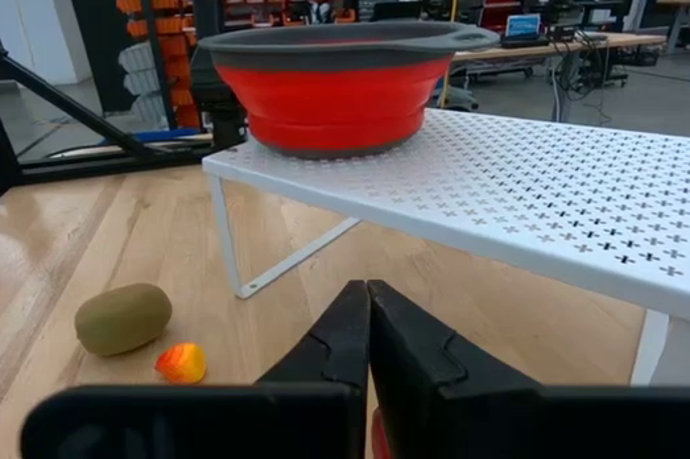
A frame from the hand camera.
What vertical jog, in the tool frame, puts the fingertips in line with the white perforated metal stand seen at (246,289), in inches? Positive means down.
5.6

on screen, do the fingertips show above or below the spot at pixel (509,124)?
below

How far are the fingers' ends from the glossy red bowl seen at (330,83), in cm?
17.2

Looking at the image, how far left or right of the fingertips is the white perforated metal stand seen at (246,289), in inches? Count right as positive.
-3.3

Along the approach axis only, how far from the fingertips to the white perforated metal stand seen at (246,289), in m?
0.257

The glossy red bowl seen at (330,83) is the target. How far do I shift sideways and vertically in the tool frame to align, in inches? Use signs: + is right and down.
-0.3, -1.8

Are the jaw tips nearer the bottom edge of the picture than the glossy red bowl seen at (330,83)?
yes

